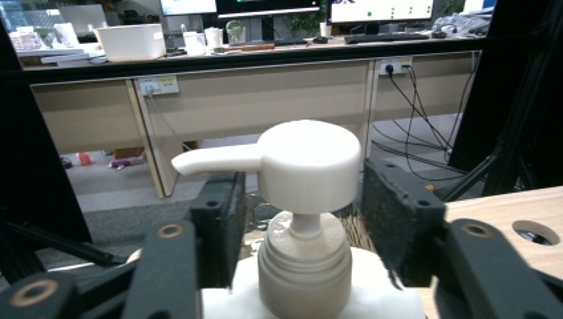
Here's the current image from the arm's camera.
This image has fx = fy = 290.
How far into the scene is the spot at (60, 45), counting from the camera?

138cm

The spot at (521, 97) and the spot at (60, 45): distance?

205cm

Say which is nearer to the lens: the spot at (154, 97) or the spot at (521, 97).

the spot at (521, 97)

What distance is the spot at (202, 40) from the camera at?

145cm

